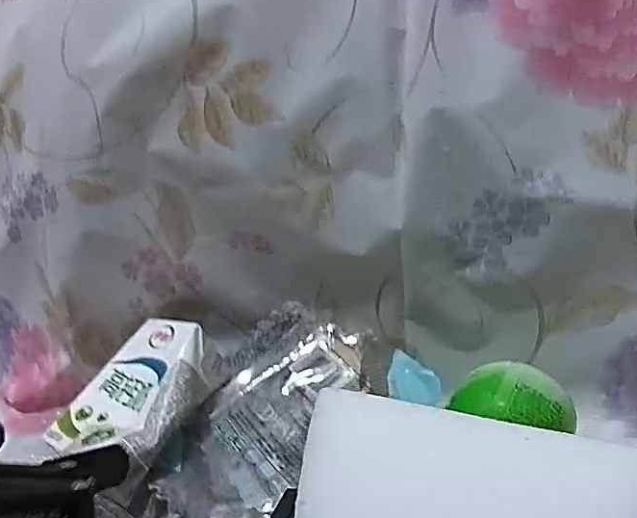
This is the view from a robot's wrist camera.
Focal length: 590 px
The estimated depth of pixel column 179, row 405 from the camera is 31.0 centimeters.
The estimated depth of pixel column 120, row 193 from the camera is 33.9 centimeters.
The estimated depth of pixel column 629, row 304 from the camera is 28.4 centimeters.
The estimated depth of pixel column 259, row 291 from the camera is 35.3 centimeters.
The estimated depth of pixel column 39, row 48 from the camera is 33.2 centimeters.
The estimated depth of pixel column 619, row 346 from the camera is 29.6 centimeters.
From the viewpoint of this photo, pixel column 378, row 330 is 34.5 centimeters away.
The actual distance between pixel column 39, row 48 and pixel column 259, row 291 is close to 21.4 centimeters.
